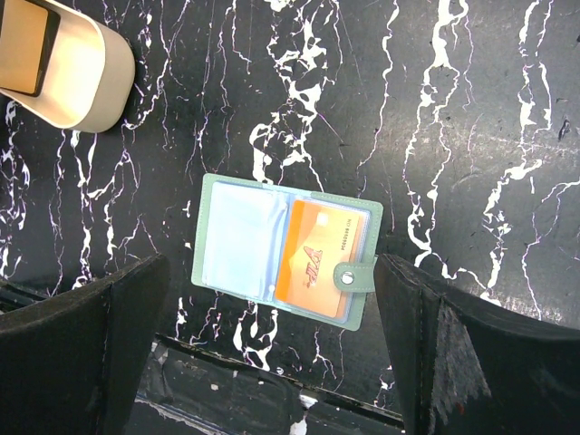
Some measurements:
Q1. Along the approach vector, what's the offset from the TCP to the orange-tan credit card at pixel (321, 230), in cm?
A1. Approximately 9.2 centimeters.

Q2. By how much should the gripper move forward to bring its tips level with the tan dish at pixel (89, 77), in cm?
A2. Approximately 26.2 centimeters.

Q3. Quick one: lateral offset from the jaws to the tan dish at pixel (89, 77), in cm?
A3. 19.2 centimeters left.

Q4. so is the orange-tan credit card at pixel (321, 230) left of the tool tip or what
(Y/N)
A4. N.

